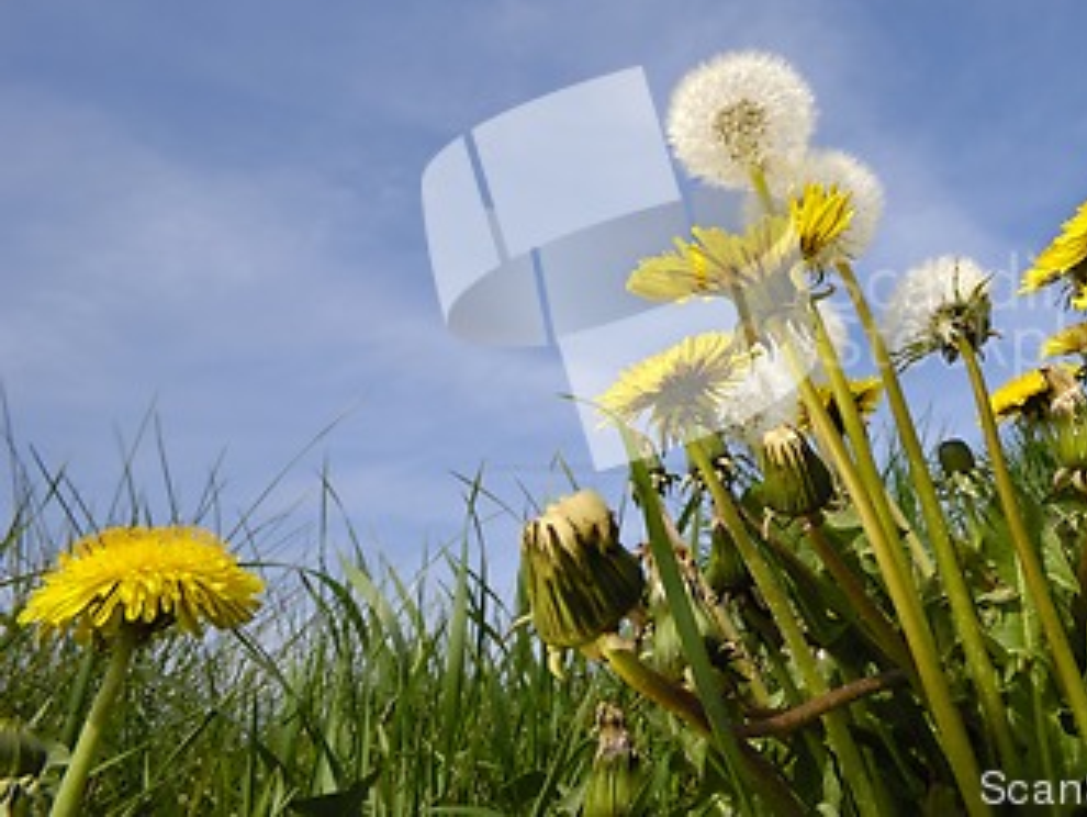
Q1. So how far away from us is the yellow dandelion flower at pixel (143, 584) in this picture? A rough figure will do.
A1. ~372 millimeters

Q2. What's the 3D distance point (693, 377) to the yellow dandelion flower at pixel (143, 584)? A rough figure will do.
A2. ~104 millimeters

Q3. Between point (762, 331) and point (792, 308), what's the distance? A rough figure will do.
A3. ~7 millimeters

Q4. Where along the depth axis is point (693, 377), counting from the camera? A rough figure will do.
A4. ~388 millimeters

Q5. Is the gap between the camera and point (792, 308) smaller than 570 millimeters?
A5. yep

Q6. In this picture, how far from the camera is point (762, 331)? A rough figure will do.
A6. ~358 millimeters

